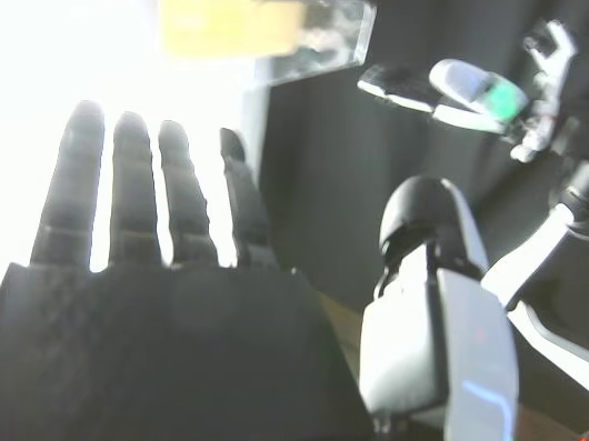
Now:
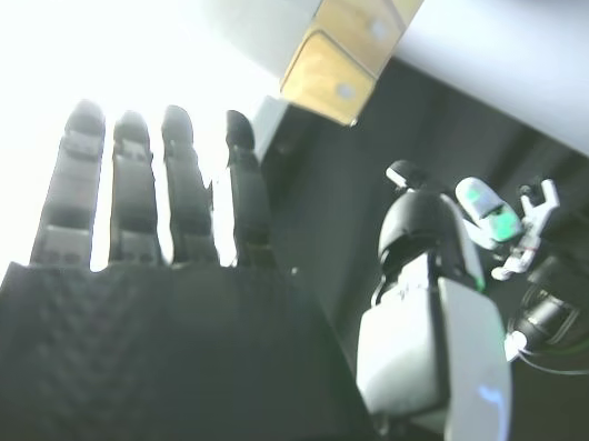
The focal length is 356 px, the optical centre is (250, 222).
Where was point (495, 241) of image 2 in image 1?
[500, 123]
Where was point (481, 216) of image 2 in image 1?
[471, 98]
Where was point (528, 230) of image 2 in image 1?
[543, 92]
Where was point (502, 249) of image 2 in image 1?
[513, 123]
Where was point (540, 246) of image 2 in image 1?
[560, 105]
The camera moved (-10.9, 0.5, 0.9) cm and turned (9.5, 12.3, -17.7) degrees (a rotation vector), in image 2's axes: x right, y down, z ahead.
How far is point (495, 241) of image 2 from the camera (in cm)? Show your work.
Same point in image 1: (500, 123)
Lens distortion: too large to triangulate
Depth ≈ 44.7 cm
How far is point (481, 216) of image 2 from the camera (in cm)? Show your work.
Same point in image 1: (471, 98)
Lens distortion: too large to triangulate
Depth ≈ 42.1 cm
